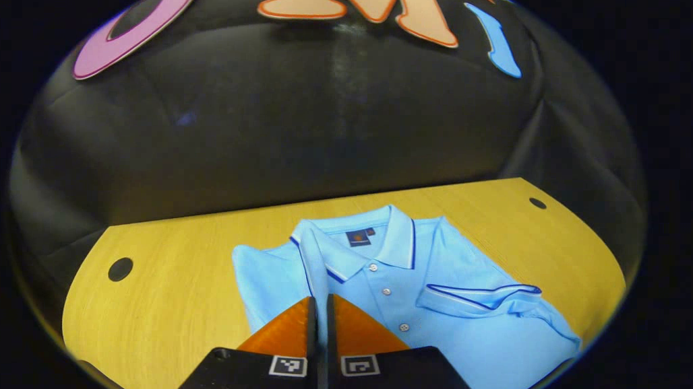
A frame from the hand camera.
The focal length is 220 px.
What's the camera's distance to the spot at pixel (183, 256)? Roughly 8.5 inches.
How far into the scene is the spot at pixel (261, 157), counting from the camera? Roughly 11.0 inches.
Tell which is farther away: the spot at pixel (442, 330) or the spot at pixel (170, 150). The spot at pixel (170, 150) is further away.
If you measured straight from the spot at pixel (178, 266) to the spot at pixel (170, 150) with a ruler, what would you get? About 7.2 inches apart.
